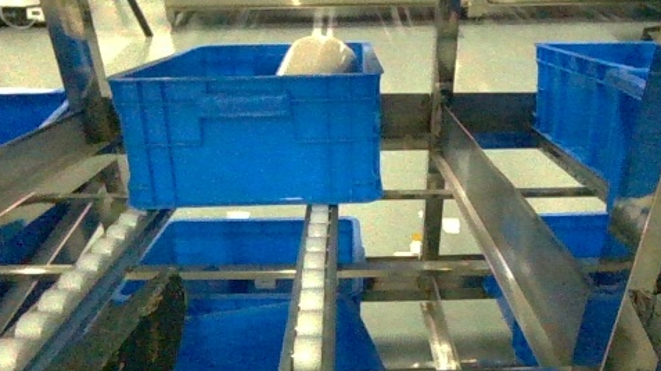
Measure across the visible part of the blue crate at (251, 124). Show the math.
Actual size ≈ 29.9 cm
Edge pixels: (122, 129), (380, 121)
Size in pixels = sqrt((380 - 122)^2 + (129 - 121)^2) = 258 px
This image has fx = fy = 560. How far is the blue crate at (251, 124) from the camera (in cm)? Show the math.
Distance from the camera = focal length * actual size / size in pixels = 560 * 29.9 / 258 = 64.9 cm
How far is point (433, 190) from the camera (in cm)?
96.5
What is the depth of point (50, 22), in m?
0.94
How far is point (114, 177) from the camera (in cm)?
106.9
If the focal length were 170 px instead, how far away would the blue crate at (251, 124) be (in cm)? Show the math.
Distance from the camera = focal length * actual size / size in pixels = 170 * 29.9 / 258 = 19.7 cm
